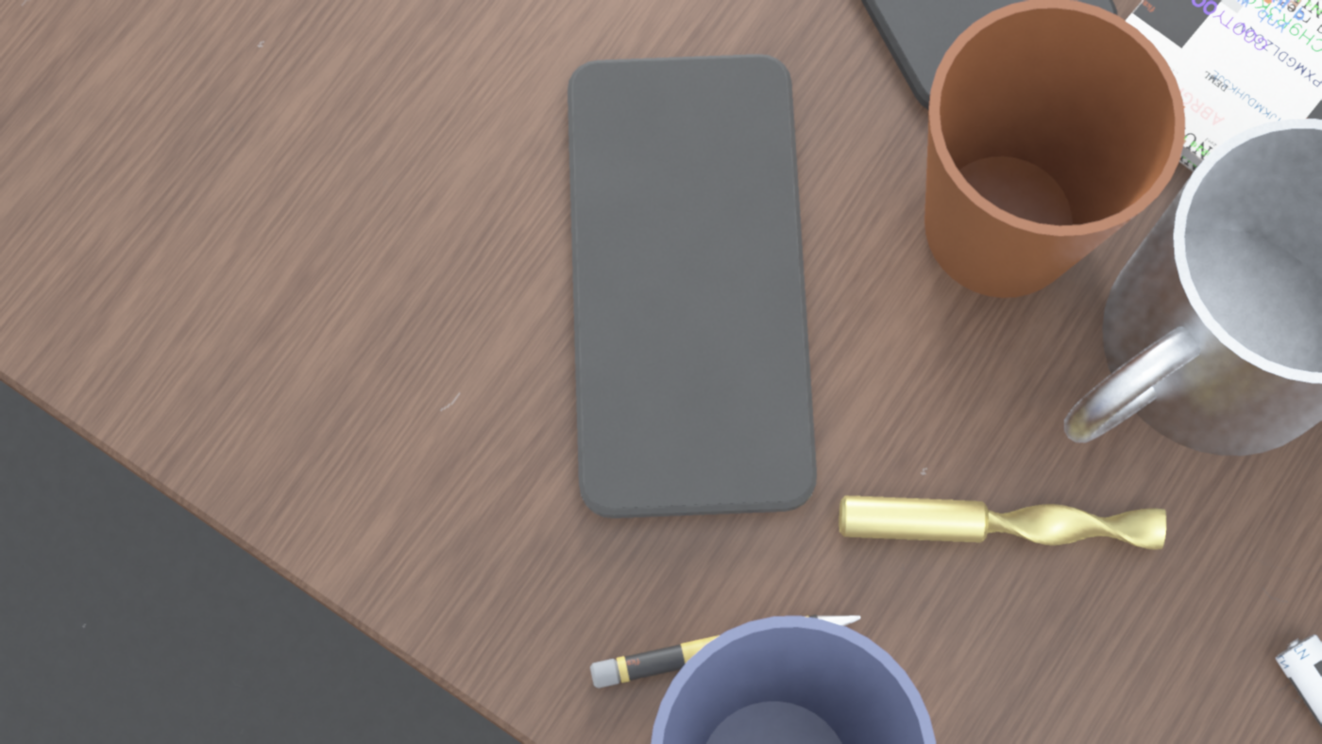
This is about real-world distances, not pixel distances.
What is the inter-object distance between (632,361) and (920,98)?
0.135 meters

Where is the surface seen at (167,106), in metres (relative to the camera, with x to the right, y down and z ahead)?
(-0.168, -0.091, 0.640)

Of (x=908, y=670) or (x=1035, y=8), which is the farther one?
(x=908, y=670)

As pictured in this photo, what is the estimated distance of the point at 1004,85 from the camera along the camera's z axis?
1.927 ft

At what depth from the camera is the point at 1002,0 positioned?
641 mm

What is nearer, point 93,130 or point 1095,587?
point 1095,587

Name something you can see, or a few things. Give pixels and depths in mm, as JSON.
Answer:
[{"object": "phone", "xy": [688, 288], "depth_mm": 613}, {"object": "mug", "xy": [1242, 288], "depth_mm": 618}]

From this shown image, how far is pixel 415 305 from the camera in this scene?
0.620m

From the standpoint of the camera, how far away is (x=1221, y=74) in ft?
2.070

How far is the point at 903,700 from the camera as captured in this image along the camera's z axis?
1.650ft

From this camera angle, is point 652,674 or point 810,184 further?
point 810,184

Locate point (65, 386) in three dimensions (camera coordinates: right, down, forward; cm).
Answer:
(-19.5, 0.5, 61.3)

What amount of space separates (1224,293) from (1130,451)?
6.2 centimetres

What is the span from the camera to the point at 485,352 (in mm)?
616

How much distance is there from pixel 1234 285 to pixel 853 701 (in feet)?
0.646

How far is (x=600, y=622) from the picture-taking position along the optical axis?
59.2 cm

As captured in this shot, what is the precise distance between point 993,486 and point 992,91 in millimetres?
126

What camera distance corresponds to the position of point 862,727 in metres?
0.550
